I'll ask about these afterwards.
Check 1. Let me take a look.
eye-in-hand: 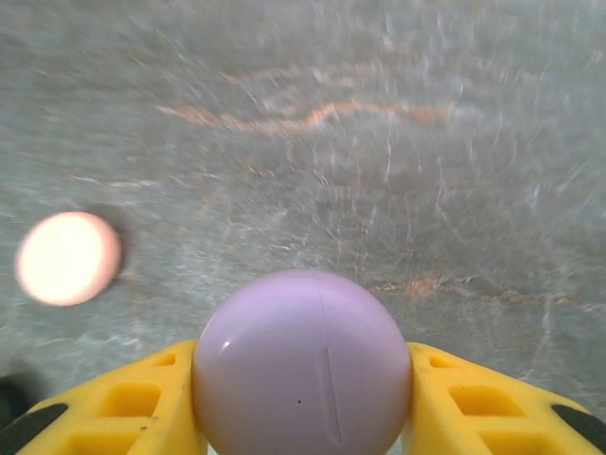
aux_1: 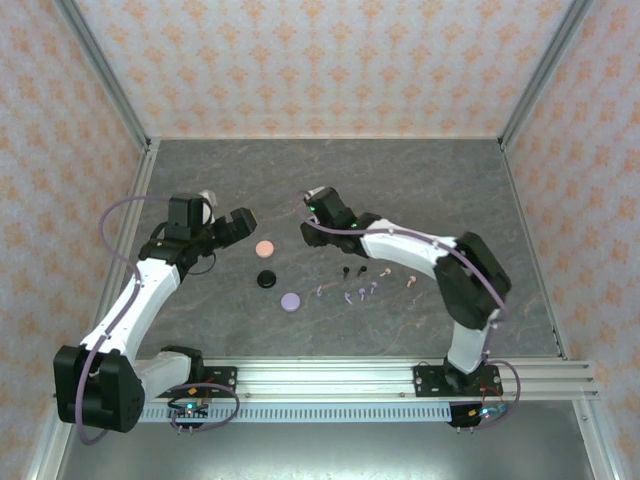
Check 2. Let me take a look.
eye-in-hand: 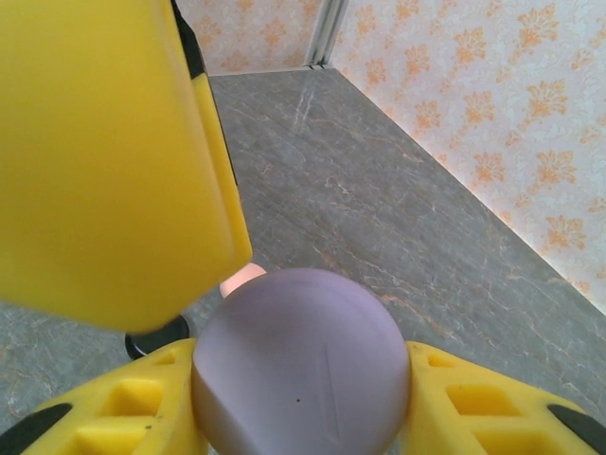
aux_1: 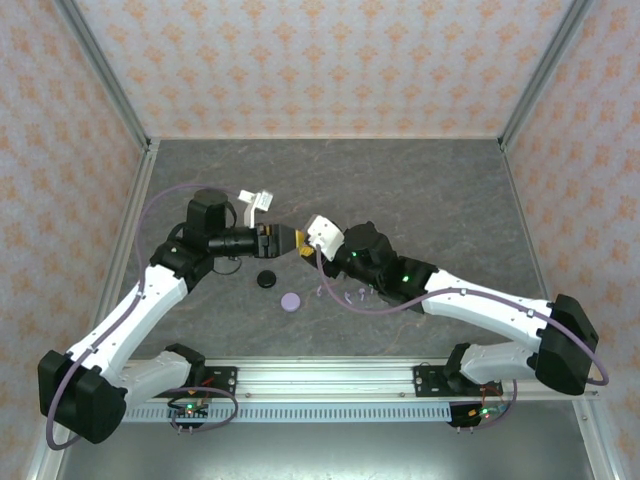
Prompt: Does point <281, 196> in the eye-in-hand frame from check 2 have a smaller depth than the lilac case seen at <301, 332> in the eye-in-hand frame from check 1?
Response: No

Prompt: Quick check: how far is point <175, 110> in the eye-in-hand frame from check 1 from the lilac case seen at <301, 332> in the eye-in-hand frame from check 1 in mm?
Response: 196

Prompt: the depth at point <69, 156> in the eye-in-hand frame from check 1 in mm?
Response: 224

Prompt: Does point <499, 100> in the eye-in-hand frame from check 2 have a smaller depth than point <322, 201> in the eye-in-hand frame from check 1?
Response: No

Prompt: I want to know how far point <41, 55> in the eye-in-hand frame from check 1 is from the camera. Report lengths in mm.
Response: 249

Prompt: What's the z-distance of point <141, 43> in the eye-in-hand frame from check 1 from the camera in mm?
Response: 246

